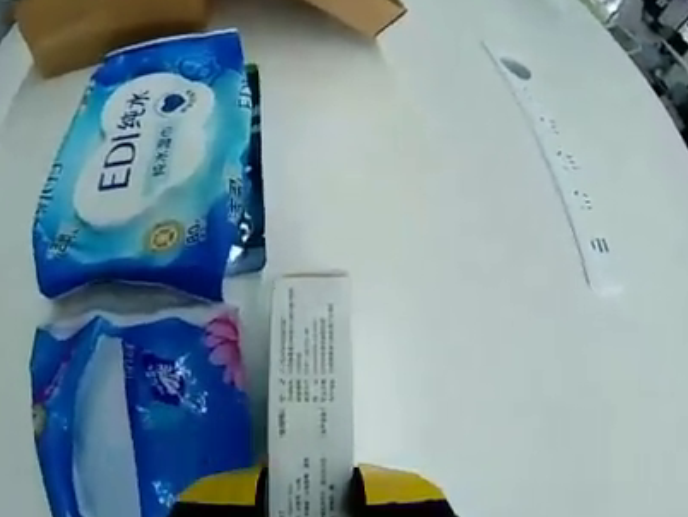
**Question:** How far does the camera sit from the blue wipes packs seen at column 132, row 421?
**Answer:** 0.095 m

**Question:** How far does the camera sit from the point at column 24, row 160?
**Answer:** 0.178 m

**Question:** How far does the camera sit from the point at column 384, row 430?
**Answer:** 0.167 m

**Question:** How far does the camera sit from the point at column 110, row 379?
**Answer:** 0.100 m

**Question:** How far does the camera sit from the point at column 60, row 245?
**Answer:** 0.130 m

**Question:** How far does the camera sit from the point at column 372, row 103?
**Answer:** 0.250 m

